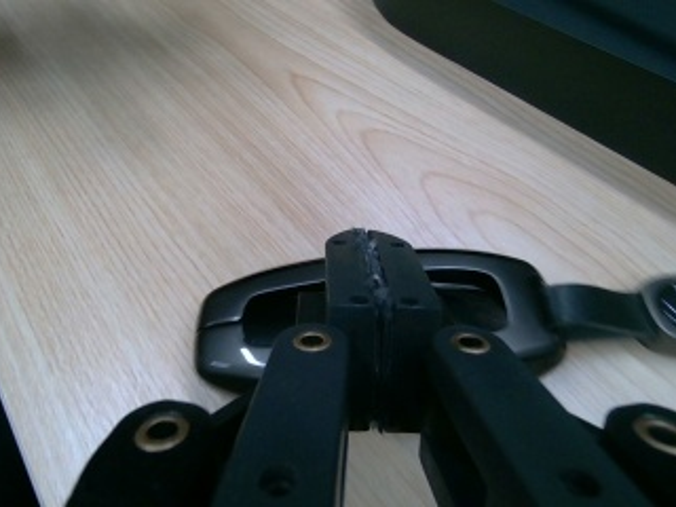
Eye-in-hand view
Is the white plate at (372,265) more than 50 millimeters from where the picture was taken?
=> This photo doesn't show any white plate.
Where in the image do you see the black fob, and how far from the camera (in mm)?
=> (250,315), 98 millimeters
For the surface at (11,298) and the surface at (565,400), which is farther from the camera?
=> the surface at (11,298)
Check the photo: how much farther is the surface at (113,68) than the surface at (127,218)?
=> 50 millimeters
